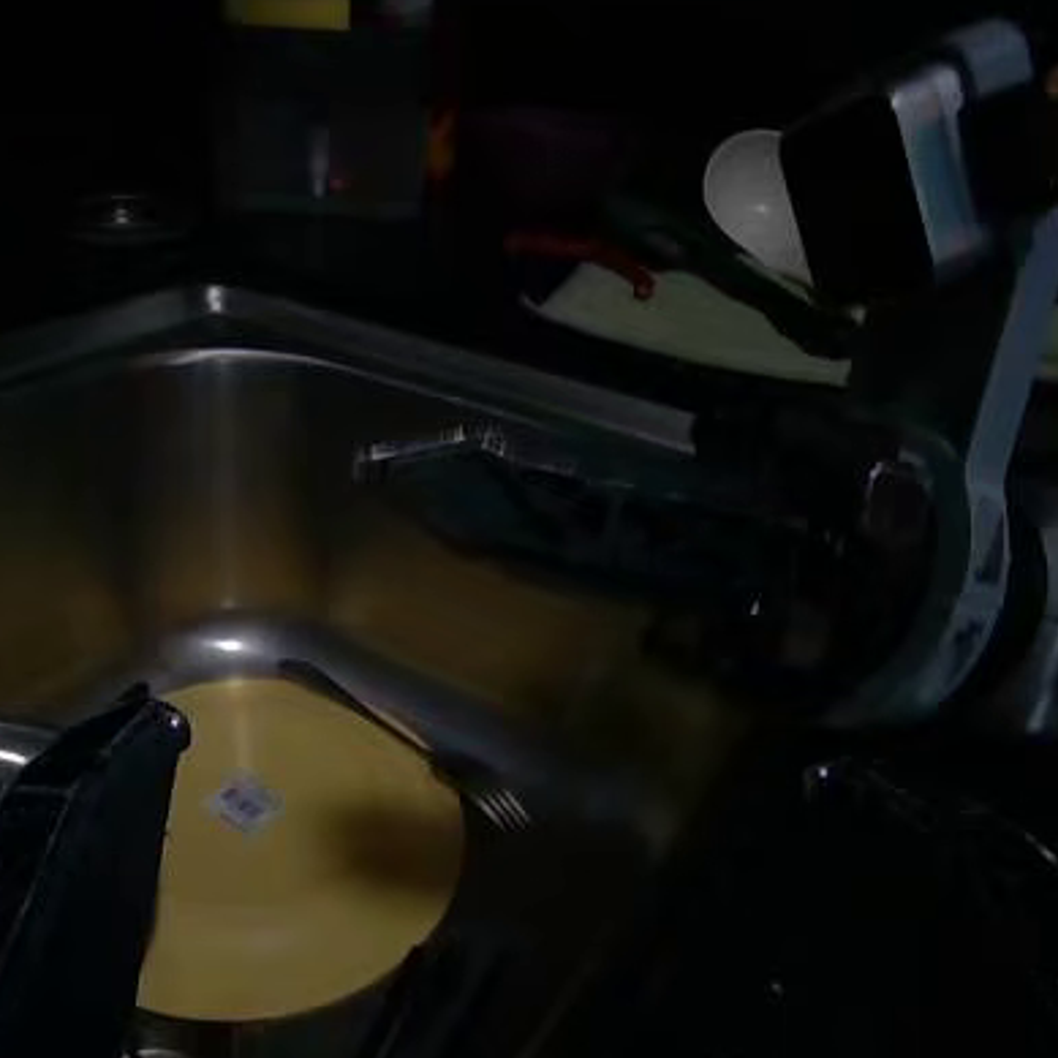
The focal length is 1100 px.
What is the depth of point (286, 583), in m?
0.586
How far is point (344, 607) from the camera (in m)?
0.589
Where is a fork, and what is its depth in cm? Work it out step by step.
Pixel: (461, 771)
Edges: (297, 659), (532, 825)
Apparent size = sqrt((532 - 297)**2 + (825 - 659)**2) = 288 px
True size ~ 15.6 cm
Distance = focal length * true size / apparent size = 1100 * 15.6 / 288 = 59.6 cm
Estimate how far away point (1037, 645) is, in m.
0.218
